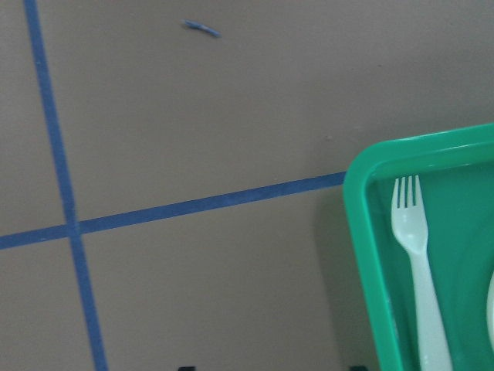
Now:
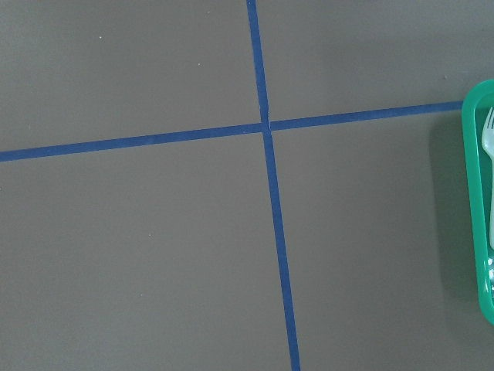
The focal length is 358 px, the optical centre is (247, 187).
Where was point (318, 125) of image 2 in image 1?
[147, 222]
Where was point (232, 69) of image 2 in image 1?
[22, 155]
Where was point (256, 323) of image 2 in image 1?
out of view
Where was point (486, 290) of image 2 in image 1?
out of view
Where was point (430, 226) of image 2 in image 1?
[325, 359]
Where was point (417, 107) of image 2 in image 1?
[291, 183]
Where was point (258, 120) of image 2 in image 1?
[62, 222]
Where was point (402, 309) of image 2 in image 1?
out of view
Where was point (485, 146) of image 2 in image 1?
[394, 236]
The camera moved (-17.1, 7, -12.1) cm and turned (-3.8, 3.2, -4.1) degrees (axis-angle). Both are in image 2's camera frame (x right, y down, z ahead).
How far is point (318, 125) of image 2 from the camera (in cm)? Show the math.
Same point in image 1: (147, 222)
Lens distortion: small
With the camera's turn undone = (147, 222) rotated by (3.8, -3.2, 4.1) degrees = (124, 191)
Parallax in x = 124 - 318 = -194 px
Pixels from centre = 124 - 247 = -123 px
Depth = (focal length * move right - pixels from centre * move ahead) / parallax = (358 * (-17.1) - (-123) * (-12.1)) / (-194) = (-6121.8 - 1488.3) / (-194) = -7610.1 / (-194) = 39.2 cm
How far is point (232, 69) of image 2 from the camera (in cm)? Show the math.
Same point in image 1: (22, 155)
Lens distortion: small
With the camera's turn undone = (22, 155) rotated by (3.8, -3.2, 4.1) degrees = (-5, 112)
Parallax in x = -5 - 232 = -237 px
Pixels from centre = -5 - 247 = -252 px
Depth = (focal length * move right - pixels from centre * move ahead) / parallax = (358 * (-17.1) - (-252) * (-12.1)) / (-237) = (-6121.8 - 3049.2) / (-237) = -9171 / (-237) = 38.7 cm
